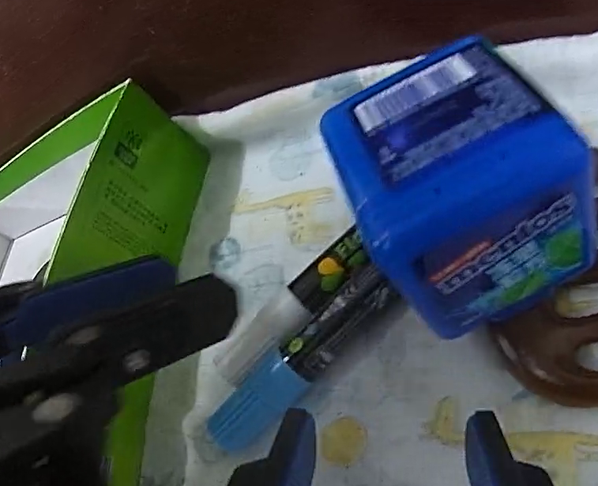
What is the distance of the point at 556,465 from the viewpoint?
0.113 metres

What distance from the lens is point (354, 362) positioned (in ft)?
0.539

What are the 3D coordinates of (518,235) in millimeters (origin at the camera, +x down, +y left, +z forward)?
(-2, -47, 98)

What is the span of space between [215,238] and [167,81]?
8.5 centimetres

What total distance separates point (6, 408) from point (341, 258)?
121 millimetres

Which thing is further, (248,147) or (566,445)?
(248,147)

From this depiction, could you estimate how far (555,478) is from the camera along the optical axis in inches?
4.36

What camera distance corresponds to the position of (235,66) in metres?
0.217

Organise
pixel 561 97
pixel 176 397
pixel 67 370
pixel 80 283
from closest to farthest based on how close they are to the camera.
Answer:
pixel 67 370 < pixel 80 283 < pixel 561 97 < pixel 176 397

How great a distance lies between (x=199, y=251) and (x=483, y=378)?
149 mm

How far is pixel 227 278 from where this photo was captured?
0.215 m

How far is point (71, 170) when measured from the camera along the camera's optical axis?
296 mm

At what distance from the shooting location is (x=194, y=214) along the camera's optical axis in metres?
0.253

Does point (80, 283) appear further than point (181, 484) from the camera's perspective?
No

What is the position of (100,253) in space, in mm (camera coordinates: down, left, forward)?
(2, 87, 199)

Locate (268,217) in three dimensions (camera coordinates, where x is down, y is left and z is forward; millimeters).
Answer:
(-12, 14, 222)

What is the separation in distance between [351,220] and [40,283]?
120mm

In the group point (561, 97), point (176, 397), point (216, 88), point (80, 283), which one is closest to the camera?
point (80, 283)

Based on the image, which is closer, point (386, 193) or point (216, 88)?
point (386, 193)

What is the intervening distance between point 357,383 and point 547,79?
0.137m

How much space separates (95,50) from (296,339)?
0.179 m

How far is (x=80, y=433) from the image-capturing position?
0.067m

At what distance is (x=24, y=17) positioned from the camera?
0.203m
